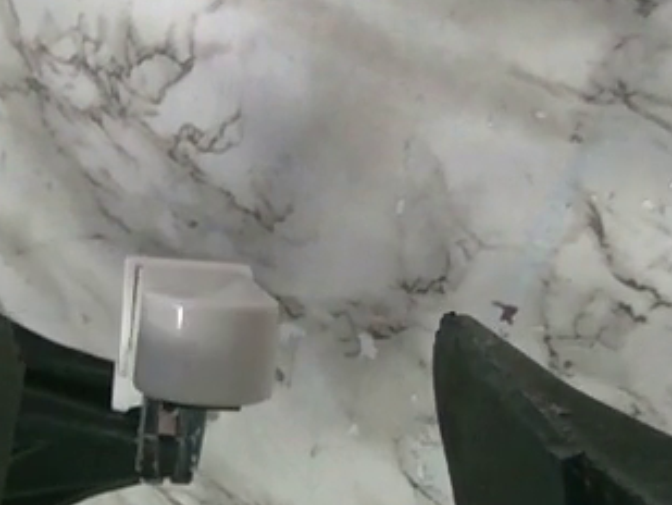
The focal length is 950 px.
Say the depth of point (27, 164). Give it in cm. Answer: Looking through the camera, point (27, 164) is about 34.9 cm away.
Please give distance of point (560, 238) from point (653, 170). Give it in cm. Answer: Measured point to point, point (560, 238) and point (653, 170) are 2.8 cm apart.
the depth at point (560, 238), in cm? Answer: The depth of point (560, 238) is 22.5 cm.
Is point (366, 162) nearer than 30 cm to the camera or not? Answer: yes
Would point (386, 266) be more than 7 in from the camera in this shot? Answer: yes
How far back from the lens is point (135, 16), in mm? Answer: In this image, the depth of point (135, 16) is roughly 292 mm.
